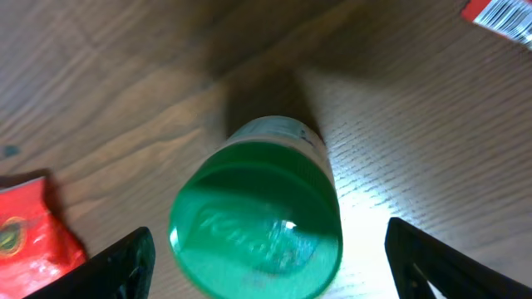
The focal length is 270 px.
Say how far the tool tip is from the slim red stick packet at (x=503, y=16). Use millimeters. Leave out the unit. 162
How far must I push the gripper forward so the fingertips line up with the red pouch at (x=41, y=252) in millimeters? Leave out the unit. 77
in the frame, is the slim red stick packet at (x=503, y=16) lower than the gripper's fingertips no
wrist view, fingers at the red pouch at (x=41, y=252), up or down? down
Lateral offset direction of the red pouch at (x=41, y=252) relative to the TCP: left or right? left
